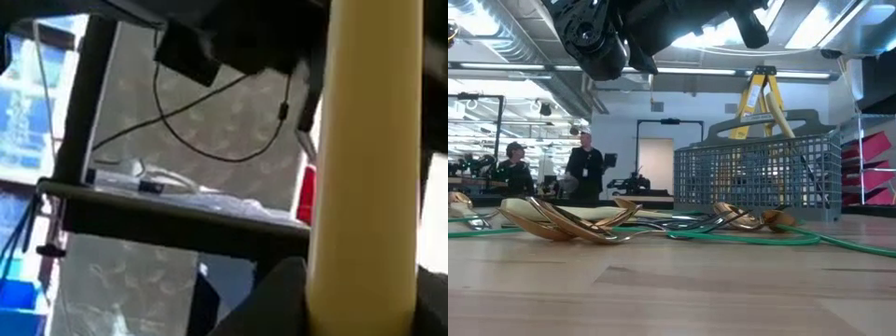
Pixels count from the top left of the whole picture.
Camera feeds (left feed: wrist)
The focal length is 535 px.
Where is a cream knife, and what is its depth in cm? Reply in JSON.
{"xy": [363, 137], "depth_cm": 8.2}
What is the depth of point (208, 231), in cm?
75.4
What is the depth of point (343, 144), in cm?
8.2
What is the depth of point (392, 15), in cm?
8.6
